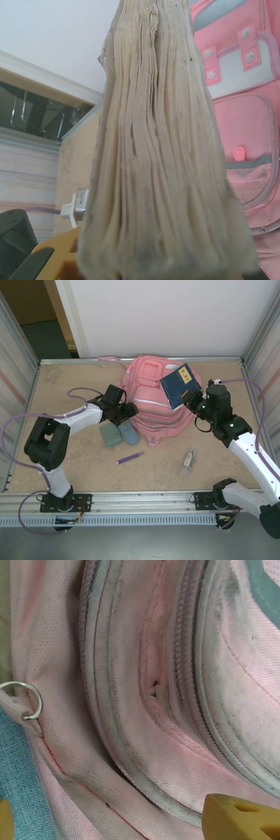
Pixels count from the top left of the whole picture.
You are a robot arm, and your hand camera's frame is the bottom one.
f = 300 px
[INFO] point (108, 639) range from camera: 89 mm
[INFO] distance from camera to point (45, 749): 92 mm
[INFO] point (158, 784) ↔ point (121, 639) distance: 53 mm
